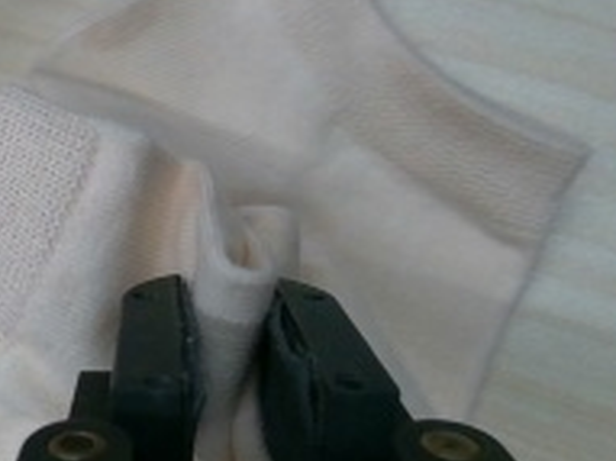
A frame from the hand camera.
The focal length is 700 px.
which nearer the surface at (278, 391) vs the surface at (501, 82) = surface at (278, 391)
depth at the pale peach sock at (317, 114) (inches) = 5.5
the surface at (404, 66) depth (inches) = 5.6
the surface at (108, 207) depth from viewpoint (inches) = 4.1
